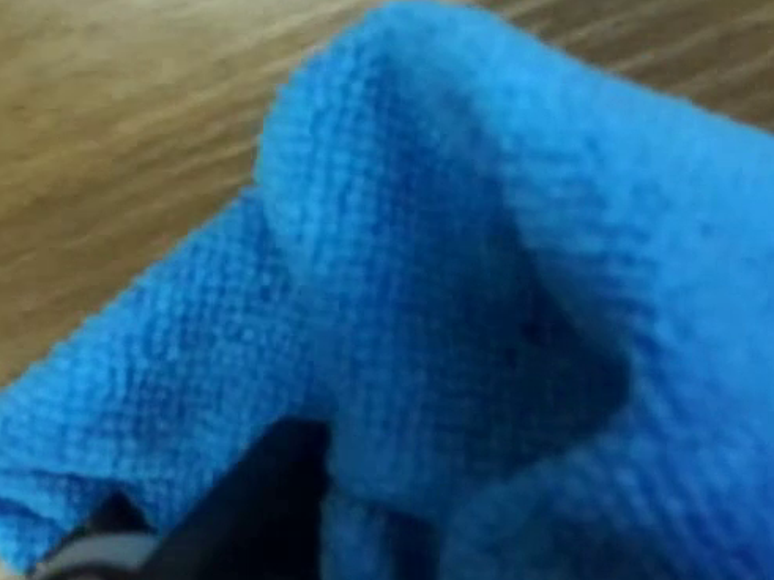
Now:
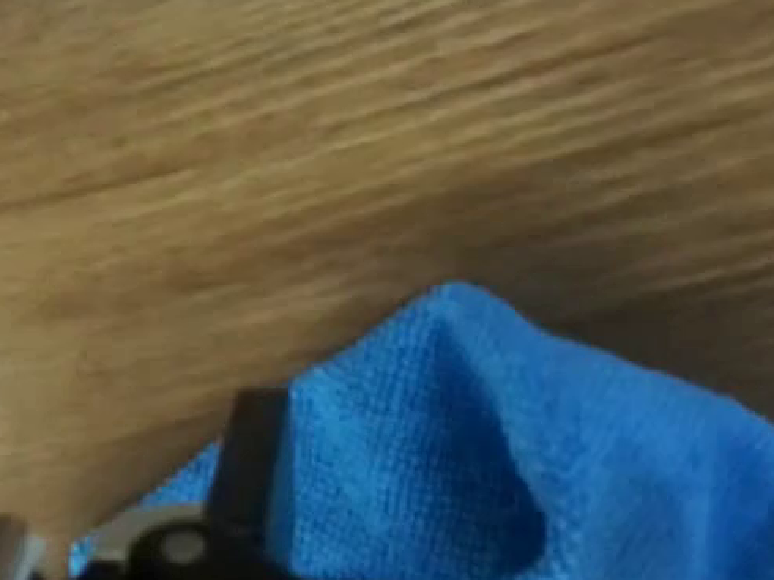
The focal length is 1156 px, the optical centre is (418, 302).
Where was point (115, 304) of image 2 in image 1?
out of view
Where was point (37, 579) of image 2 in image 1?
on the gripper
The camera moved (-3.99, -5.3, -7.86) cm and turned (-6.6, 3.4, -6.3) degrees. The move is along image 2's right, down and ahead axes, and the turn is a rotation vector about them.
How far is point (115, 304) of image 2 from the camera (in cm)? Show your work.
Match in image 1: out of view, so can't triangulate
Depth by eye ≈ 22.6 cm
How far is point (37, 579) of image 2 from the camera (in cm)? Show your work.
Match in image 1: it moves with the camera, so can't triangulate
Depth by eye ≈ 11.0 cm
